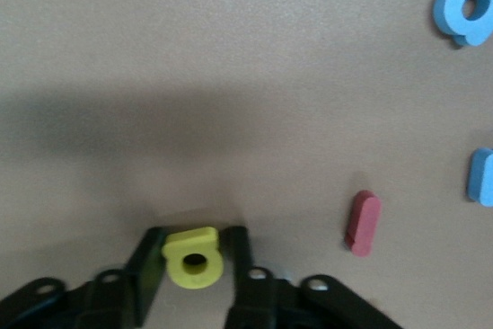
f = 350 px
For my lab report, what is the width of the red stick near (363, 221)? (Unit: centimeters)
1.2 centimetres
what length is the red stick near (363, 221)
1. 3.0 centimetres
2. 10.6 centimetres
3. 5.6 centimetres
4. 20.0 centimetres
1. 3.0 centimetres
